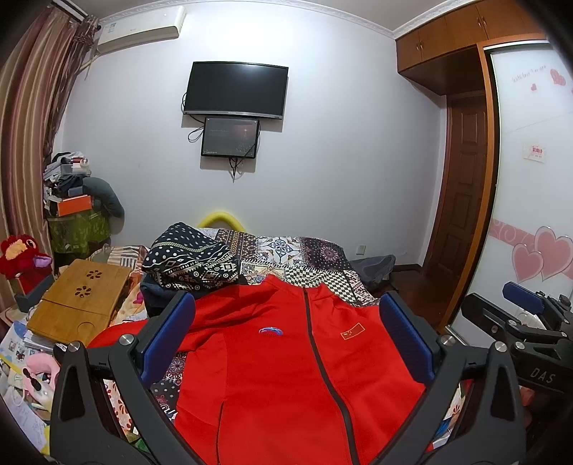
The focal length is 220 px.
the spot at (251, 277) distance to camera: 73.7 cm
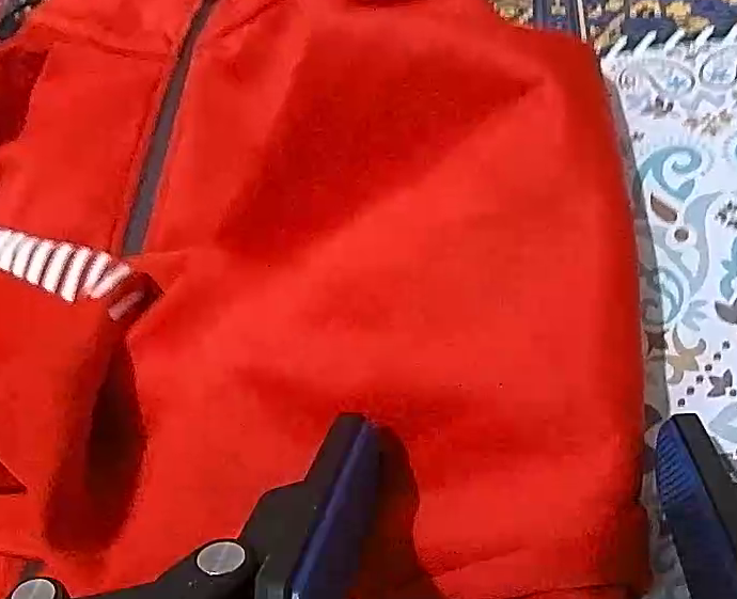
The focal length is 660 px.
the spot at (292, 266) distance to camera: 16.2 cm
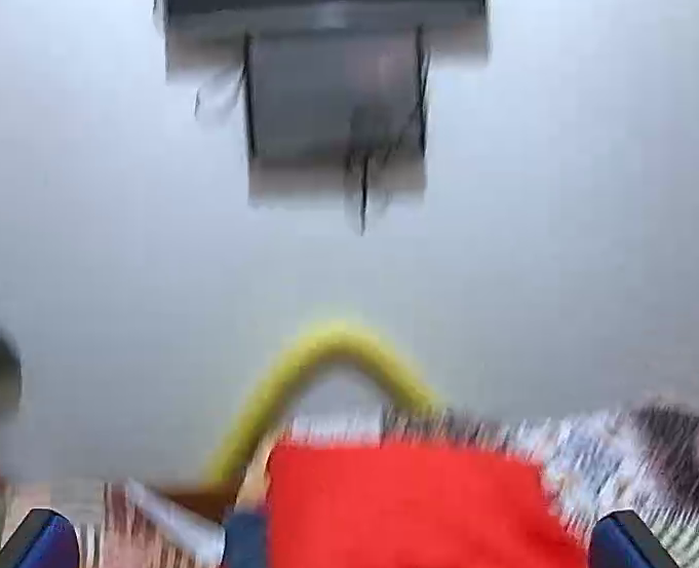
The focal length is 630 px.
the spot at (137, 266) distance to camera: 141.7 cm
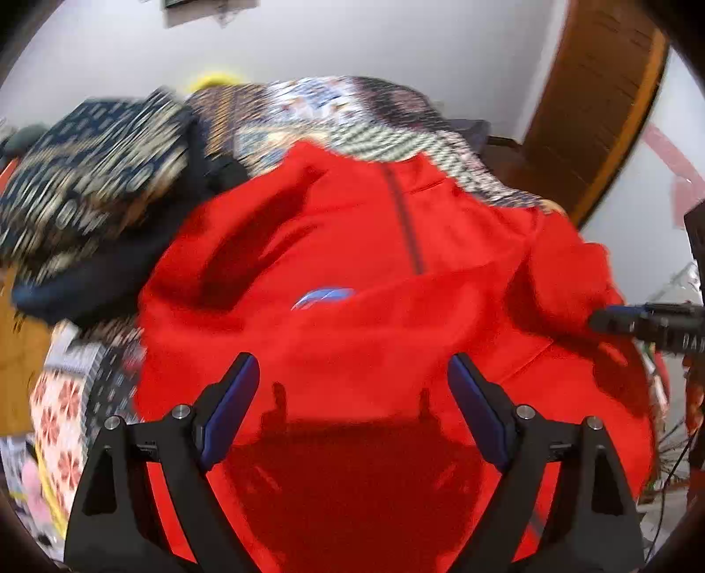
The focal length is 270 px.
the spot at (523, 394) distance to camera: 16.6 cm
